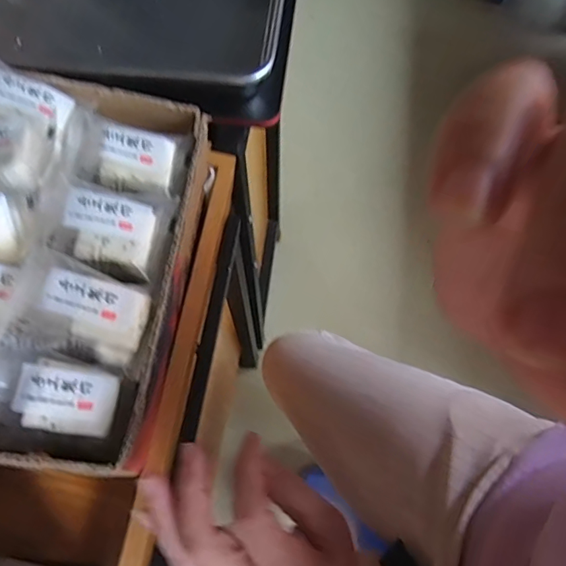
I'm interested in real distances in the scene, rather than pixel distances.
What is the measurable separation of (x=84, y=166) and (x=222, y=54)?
1.617 ft

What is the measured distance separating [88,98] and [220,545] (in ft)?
1.159

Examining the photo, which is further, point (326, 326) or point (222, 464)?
point (326, 326)

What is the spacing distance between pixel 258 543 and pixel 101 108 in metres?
0.353

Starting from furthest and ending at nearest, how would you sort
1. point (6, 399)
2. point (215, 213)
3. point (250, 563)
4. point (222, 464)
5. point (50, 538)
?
point (222, 464), point (215, 213), point (50, 538), point (6, 399), point (250, 563)

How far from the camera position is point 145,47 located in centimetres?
78.0

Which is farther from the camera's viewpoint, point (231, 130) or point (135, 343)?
point (231, 130)

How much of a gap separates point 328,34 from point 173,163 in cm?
173.8

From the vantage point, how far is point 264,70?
1.586ft

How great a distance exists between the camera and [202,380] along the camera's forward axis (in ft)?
1.547

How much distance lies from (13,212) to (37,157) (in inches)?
1.83

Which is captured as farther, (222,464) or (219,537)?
(222,464)

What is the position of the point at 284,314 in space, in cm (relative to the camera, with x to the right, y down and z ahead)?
(0.4, 8.4, 126.0)

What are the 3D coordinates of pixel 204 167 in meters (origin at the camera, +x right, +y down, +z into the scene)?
(-0.079, -0.116, 0.479)

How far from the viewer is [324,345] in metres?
0.652

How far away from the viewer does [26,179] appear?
1.095ft

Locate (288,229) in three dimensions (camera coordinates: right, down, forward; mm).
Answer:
(15, -141, 1251)

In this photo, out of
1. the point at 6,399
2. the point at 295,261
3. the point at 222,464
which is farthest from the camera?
the point at 295,261

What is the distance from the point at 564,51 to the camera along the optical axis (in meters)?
1.497

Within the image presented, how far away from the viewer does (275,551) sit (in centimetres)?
25.6

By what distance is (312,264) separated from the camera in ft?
4.205

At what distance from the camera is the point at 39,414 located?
1.009 feet

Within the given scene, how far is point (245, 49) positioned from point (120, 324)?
0.592 metres
